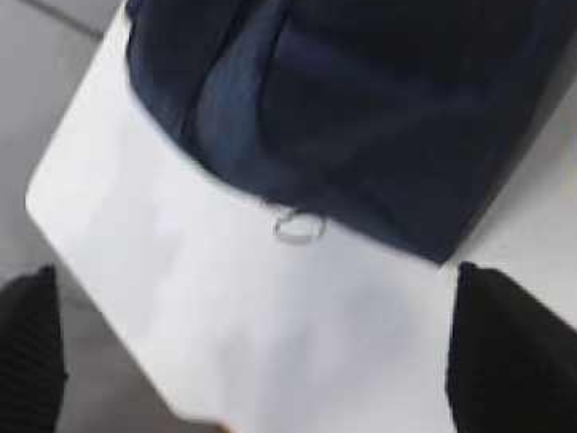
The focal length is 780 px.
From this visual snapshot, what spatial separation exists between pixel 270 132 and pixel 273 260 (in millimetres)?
222

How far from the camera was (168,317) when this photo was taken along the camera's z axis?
612 millimetres

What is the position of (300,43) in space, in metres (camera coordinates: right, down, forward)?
(0.005, -0.072, 0.324)

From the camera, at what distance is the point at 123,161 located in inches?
29.05

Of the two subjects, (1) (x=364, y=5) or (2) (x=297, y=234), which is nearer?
(1) (x=364, y=5)

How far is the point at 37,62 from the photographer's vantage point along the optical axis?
38.92 inches

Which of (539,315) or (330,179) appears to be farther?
(330,179)

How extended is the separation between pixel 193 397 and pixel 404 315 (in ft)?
0.603

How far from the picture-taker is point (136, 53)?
1.270 feet

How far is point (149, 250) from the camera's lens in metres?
0.661

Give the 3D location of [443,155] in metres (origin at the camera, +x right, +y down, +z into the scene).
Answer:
(0.075, -0.030, 0.380)

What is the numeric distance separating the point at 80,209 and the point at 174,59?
1.401 feet

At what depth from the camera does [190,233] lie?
626 millimetres

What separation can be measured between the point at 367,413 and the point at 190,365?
0.168 metres

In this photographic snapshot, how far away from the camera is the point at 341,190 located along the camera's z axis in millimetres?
372

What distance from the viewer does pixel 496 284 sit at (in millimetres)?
112

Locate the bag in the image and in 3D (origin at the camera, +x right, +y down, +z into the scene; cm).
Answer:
[383,26], at (4.1, -8.3, 33.7)

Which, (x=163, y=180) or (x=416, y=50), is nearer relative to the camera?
(x=416, y=50)
